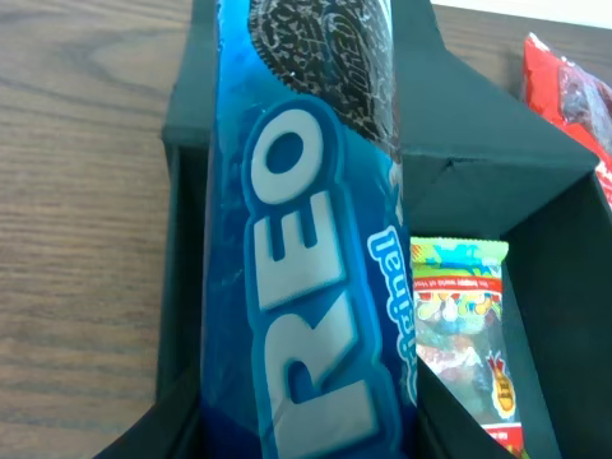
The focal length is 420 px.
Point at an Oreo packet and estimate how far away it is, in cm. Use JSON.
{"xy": [310, 333], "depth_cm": 6.4}
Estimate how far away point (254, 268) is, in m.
0.068
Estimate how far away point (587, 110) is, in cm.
28.2
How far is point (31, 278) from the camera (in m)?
0.201
